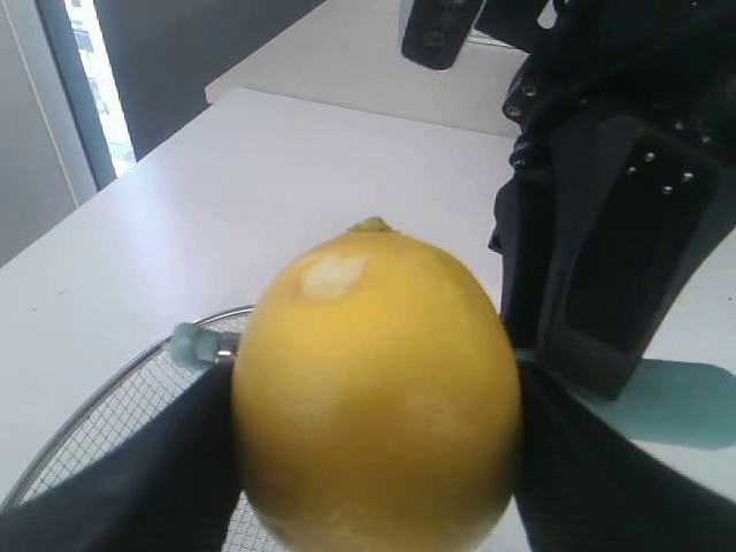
- Out of the point at 188,300 and the point at 645,197, which is closer in?
= point at 645,197
- distance camera the point at 596,166
Measure in centimeters.
= 14
- How far away does the point at 317,284 sit from the point where this was shot, in centimeters?
= 10
- Estimate the camera's range to the point at 483,345. Measure in centimeters.
= 10
- Estimate the camera's range to the point at 389,377. Measure in centimeters.
= 9
- How far back from the lens is the point at 581,219, in centimeters?
= 14
- Calculate the distance from the point at 188,300 to the point at 596,166. Measure in centimeters.
= 42
